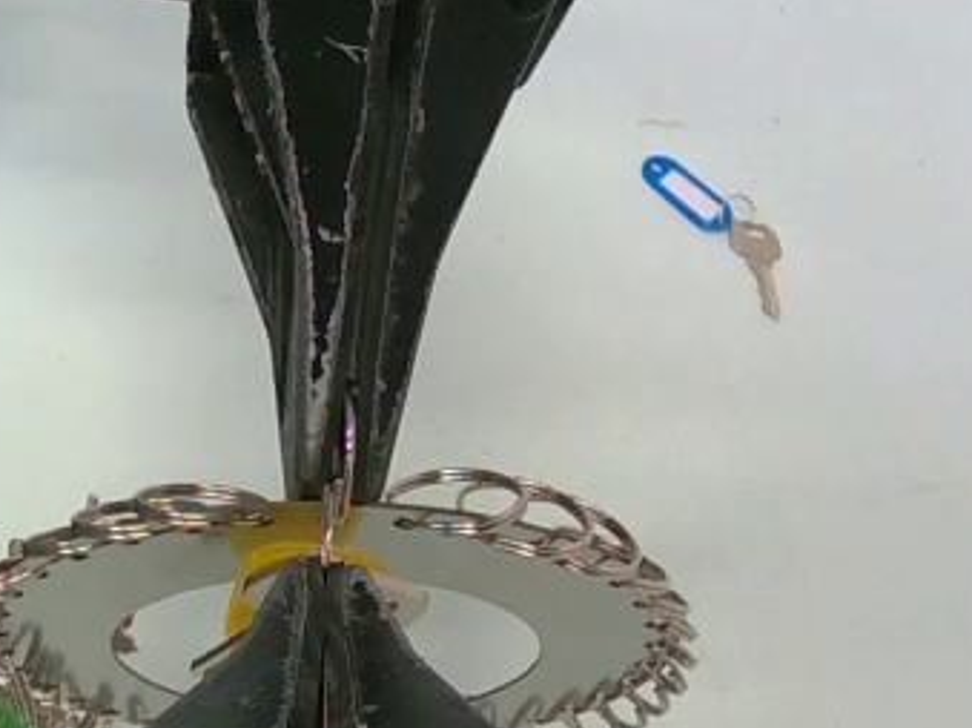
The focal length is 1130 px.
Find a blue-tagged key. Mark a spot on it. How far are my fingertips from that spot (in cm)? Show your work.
Where the fingertips would meet: at (325, 588), depth: about 14.9 cm
Blue-tagged key: at (675, 182), depth: about 52.0 cm
Forward = object depth - fingertip depth = 52.0 - 14.9 = 37.1 cm
Right of the fingertips: about 16.0 cm
Down from the fingertips: about -14.7 cm
Straight-line distance = sqrt(forward^2 + right^2 + down^2) = sqrt(37.1^2 + 16.0^2 + (-14.7)^2) = 43.0 cm
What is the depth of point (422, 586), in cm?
20.2
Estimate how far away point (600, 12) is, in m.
0.568
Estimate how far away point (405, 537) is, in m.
0.182
